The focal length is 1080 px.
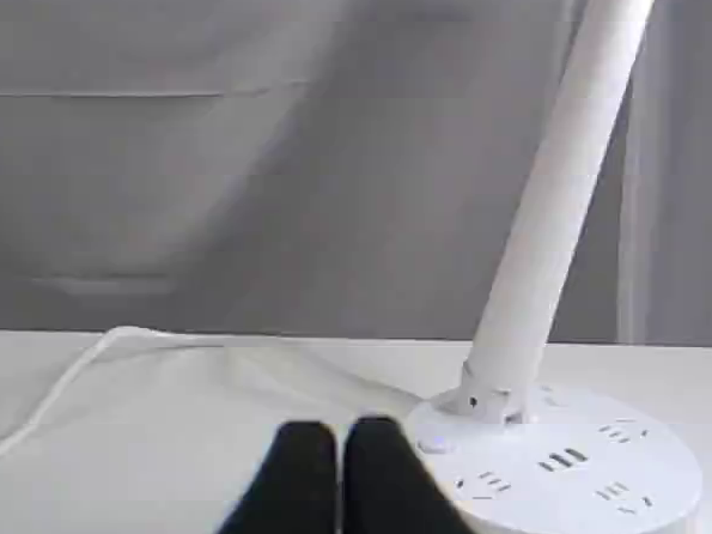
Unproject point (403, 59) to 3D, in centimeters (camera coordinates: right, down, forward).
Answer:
(6.3, -27.5, 141.9)

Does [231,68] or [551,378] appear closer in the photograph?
[551,378]

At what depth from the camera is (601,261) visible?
1.47 metres

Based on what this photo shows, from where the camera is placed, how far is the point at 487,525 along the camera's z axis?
0.48 m

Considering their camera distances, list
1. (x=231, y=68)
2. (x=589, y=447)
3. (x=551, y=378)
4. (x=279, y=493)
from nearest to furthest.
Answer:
(x=279, y=493) → (x=589, y=447) → (x=551, y=378) → (x=231, y=68)

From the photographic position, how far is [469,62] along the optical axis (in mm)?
1420

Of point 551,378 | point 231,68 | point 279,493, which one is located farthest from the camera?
point 231,68

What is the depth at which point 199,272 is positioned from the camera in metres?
1.49

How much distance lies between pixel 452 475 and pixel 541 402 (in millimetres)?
90

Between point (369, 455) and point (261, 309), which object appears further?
point (261, 309)

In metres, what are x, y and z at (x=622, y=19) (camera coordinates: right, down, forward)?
(0.106, -0.099, 0.432)

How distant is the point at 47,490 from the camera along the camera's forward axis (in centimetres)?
53.7

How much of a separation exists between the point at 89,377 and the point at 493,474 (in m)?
0.27

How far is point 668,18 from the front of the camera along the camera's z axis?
1.39 meters

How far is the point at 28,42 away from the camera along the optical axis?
1.41 m

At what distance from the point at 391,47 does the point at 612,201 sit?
0.36 m

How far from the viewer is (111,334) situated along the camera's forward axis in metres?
0.64

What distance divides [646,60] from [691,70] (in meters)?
0.06

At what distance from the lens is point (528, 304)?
50.9 cm

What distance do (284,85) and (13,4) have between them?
36.8 centimetres

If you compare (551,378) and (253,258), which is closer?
(551,378)

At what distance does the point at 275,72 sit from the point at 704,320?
0.67 meters

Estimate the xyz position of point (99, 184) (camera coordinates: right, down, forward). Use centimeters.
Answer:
(-34.8, -11.2, 145.4)
